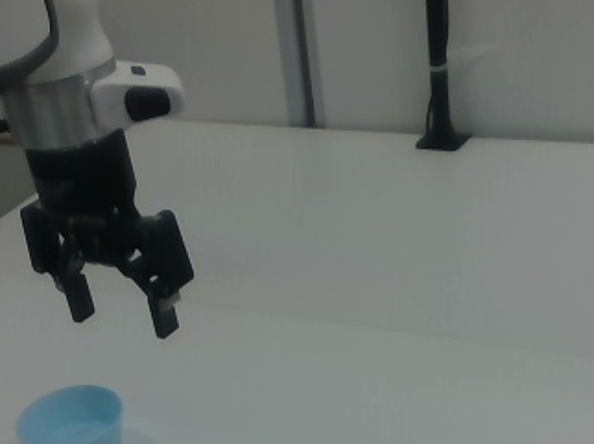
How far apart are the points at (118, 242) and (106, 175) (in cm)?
5.5
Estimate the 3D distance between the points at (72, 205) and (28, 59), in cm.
12.9
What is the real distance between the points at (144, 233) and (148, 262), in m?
0.042
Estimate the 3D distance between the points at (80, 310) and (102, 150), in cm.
16.8
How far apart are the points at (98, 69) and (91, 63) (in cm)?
0.7
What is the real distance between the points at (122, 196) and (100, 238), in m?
0.038
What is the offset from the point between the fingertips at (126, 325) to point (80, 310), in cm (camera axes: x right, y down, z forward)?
-4.1, -1.3, 1.5
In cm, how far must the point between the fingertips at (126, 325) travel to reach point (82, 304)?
4.6
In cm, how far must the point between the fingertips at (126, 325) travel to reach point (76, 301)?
4.8
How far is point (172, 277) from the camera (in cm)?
84.5
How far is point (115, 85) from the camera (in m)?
0.791
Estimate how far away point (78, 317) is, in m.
0.935
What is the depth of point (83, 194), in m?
0.822
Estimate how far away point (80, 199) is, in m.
0.823
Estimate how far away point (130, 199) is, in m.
0.845
